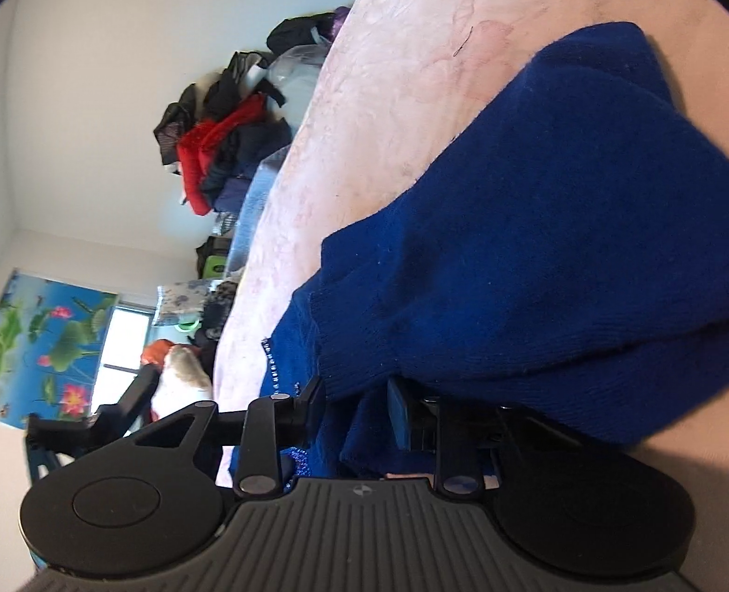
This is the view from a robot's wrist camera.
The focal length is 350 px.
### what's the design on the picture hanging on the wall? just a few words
pink flowers and green leaves on blue

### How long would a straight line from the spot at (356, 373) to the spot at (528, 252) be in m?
0.077

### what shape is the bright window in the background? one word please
rectangular

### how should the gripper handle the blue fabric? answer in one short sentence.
pinch a fold of it gently and lift slowly so it doesn't snag or slip.

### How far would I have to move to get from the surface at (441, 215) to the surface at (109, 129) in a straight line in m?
2.463

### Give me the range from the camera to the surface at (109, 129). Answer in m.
1.592

